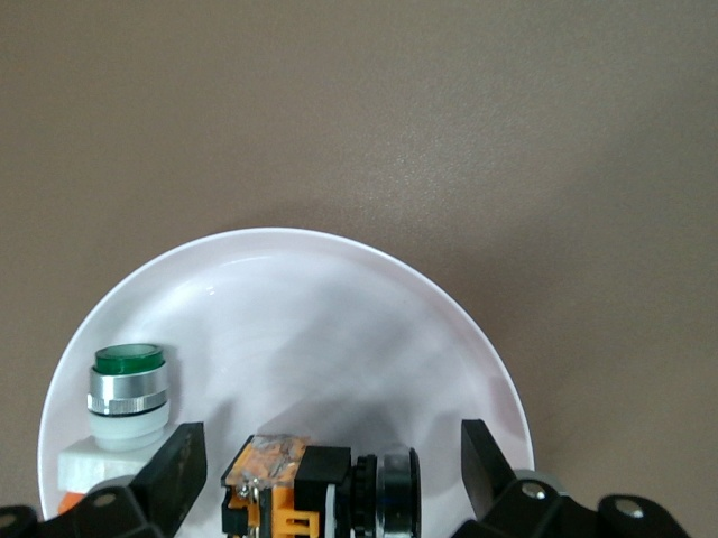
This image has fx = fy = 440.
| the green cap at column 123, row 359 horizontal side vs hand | left |
